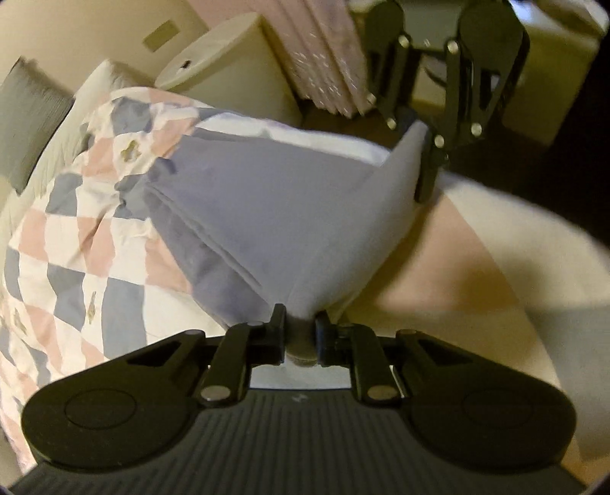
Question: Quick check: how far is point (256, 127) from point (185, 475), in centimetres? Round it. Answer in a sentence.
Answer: That's roughly 41 cm.

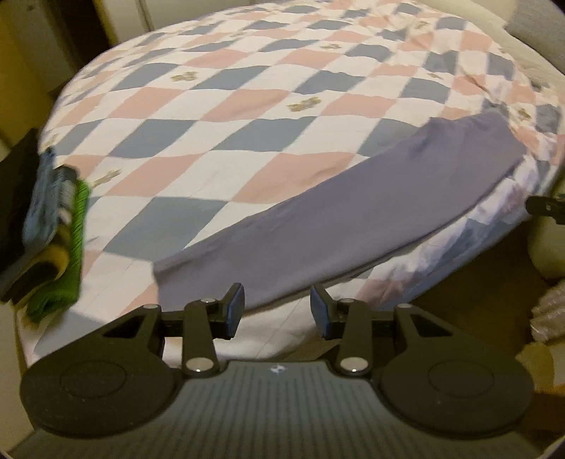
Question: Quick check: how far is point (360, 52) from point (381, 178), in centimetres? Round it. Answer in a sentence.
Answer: That's roughly 58 cm.

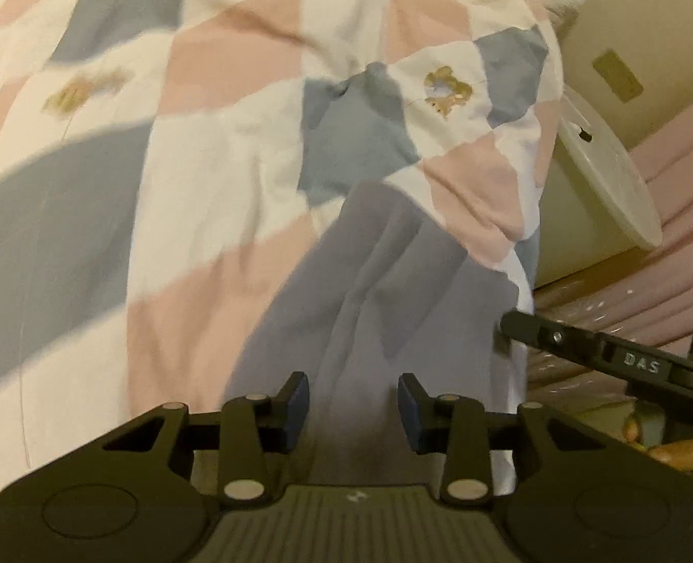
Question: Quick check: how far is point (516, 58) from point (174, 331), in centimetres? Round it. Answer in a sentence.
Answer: That's roughly 48 cm.

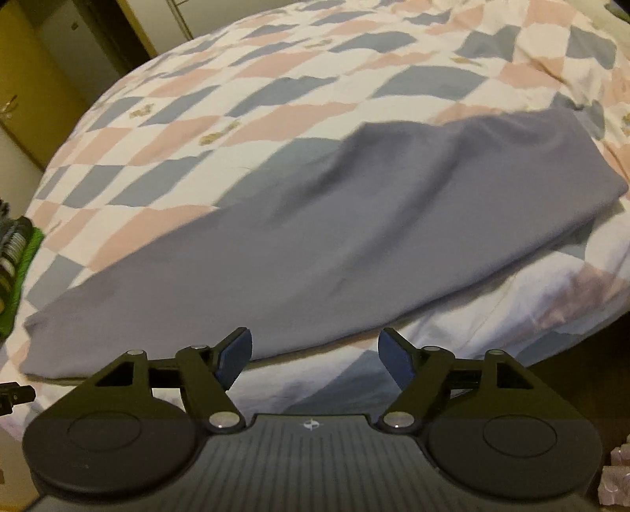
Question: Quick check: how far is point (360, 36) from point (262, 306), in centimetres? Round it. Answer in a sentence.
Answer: That's roughly 67 cm.

